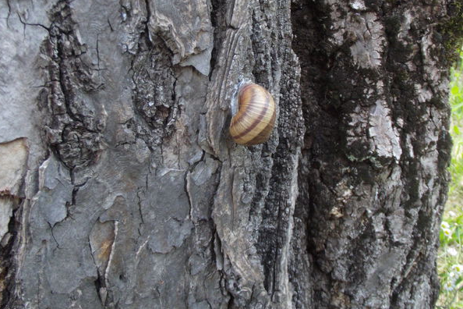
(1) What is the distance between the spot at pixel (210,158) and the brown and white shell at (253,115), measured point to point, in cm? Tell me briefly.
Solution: Close to 4.4 centimetres.
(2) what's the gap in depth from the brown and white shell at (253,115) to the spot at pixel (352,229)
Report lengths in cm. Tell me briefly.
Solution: Roughly 7.7 centimetres.
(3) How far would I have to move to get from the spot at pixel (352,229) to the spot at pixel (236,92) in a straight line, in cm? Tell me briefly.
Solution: Close to 14.1 centimetres.
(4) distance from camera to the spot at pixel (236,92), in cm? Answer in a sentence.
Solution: I'd say 37.9 centimetres.
